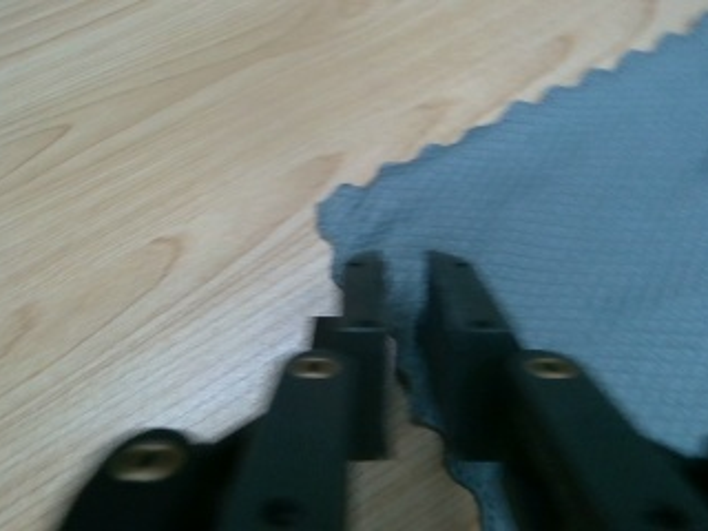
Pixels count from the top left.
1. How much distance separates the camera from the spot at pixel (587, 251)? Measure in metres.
0.100 m.
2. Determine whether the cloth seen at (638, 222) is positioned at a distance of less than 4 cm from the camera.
No.
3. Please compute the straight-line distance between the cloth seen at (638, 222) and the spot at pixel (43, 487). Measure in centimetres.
14.3 cm.
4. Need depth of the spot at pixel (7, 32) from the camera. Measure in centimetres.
18.6 cm.
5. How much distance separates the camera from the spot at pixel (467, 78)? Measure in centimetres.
14.8 cm.
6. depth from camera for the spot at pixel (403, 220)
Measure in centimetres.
11.2 cm.
